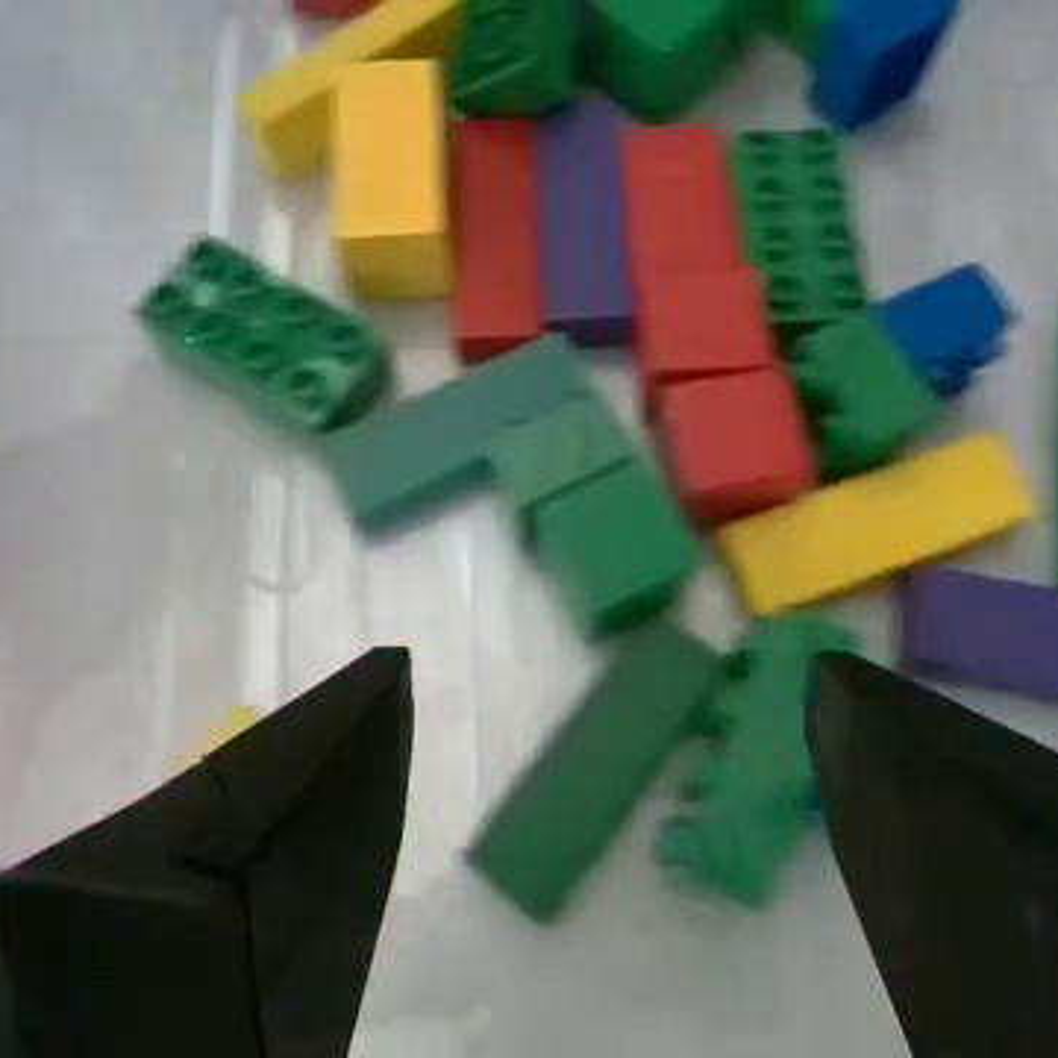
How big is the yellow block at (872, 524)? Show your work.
Physical size ≈ 7.7 cm
Edge pixels: (736, 575), (1017, 471)
Size in the image = √((1017 - 736)² + (575 - 471)²) = 300 px
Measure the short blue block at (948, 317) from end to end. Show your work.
Physical size ≈ 2.4 cm
Edge pixels: (924, 285), (983, 362)
Size in the image = √((983 - 924)² + (362 - 285)²) = 97 px
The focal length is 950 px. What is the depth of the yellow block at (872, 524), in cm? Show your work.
Depth = focal length × physical size / size in the image = 950 × 7.7 / 300 = 24.4 cm
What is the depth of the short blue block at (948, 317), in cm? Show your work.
Depth = focal length × physical size / size in the image = 950 × 2.4 / 97 = 23.5 cm
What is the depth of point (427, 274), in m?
0.266
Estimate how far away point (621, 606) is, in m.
0.219
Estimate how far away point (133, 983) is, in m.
0.048
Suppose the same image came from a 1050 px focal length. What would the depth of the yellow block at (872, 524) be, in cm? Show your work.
Depth = focal length × physical size / size in the image = 1050 × 7.7 / 300 = 26.9 cm
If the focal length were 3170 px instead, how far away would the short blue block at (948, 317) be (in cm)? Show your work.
Depth = focal length × physical size / size in the image = 3170 × 2.4 / 97 = 78.4 cm
